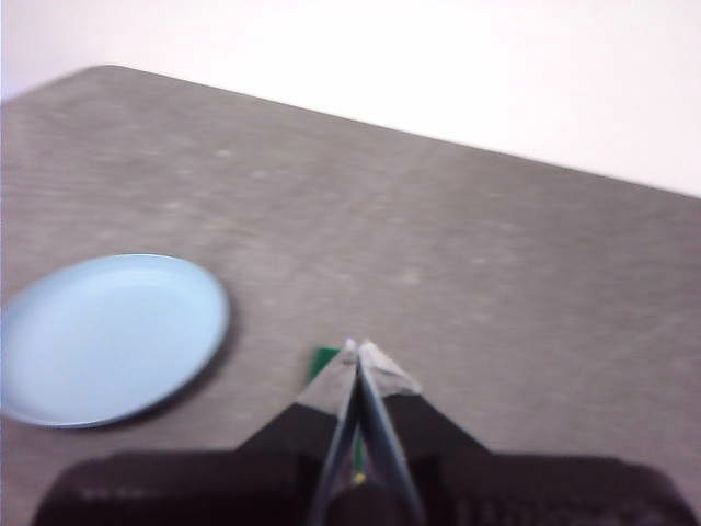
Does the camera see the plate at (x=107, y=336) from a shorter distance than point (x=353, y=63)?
yes
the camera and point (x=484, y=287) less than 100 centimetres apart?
yes
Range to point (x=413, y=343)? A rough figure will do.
It's about 48 centimetres away.
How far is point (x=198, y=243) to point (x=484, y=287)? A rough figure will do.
It's about 33 centimetres.
